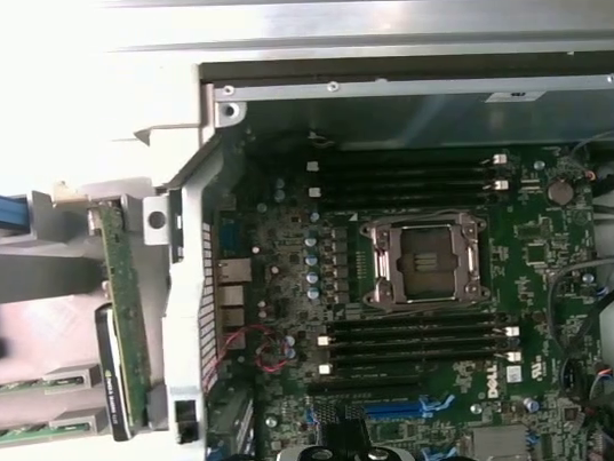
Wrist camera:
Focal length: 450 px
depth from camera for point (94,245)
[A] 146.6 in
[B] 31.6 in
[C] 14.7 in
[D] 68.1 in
C
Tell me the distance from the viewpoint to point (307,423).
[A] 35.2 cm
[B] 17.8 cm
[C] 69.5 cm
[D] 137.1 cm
A
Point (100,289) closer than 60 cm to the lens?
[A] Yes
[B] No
A
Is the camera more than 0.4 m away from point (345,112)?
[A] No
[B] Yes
A
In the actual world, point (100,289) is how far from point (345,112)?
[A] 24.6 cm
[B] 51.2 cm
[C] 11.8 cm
A
